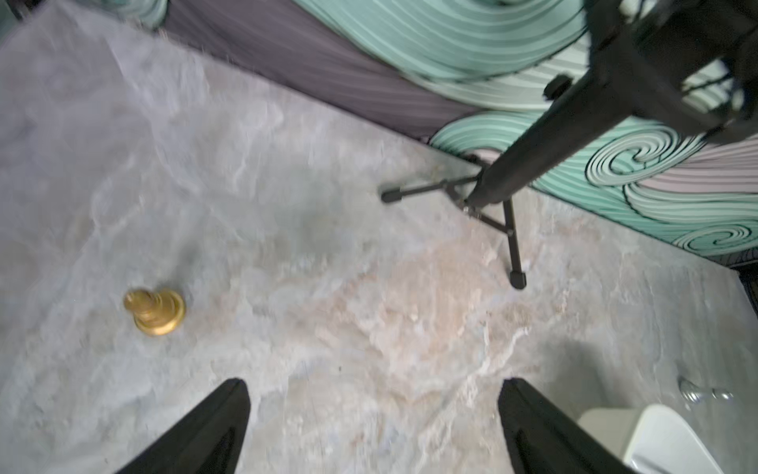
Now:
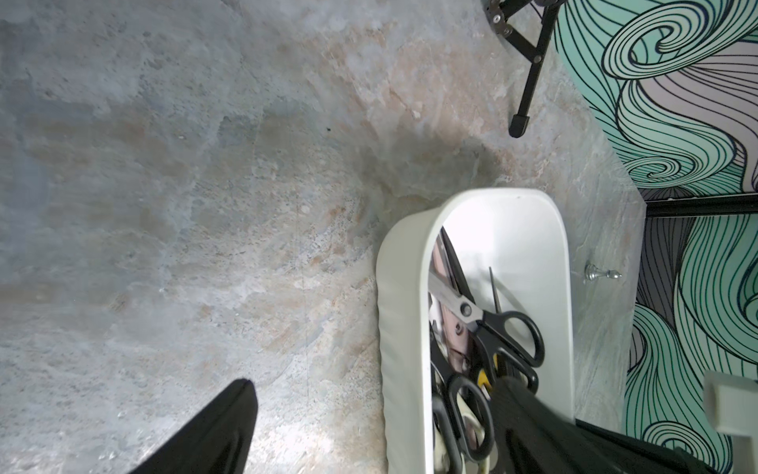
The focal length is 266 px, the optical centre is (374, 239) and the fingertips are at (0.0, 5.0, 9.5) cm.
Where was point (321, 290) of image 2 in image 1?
out of view
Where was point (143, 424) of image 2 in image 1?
out of view
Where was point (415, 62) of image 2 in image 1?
[403, 276]
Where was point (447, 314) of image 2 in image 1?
out of view
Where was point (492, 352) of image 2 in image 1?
out of view
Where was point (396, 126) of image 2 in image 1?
[397, 336]
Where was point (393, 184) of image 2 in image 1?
[406, 391]
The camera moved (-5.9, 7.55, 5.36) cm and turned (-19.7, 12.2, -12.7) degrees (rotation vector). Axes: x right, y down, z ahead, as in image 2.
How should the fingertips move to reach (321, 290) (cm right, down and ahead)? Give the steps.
Same point in image 1: out of view, so can't triangulate
Depth: about 16.9 cm
Right of the camera: about -3.4 cm
Down from the camera: about 3.0 cm
Offset = (right, down, depth) - fingertips = (-3.4, 3.0, 16.9) - (0.0, 5.0, 9.5) = (-3.4, -2.0, 7.4) cm
If I closed now, would that point be between the fingertips? no
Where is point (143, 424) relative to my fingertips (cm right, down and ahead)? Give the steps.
Same point in image 1: out of view, so can't triangulate
Depth: about 12.2 cm
Right of the camera: about -10.7 cm
Down from the camera: about 8.0 cm
Offset = (right, down, depth) - fingertips = (-10.7, 8.0, 12.2) - (0.0, 5.0, 9.5) = (-10.7, 3.0, 2.7) cm
If I closed now, would that point be between the fingertips? no
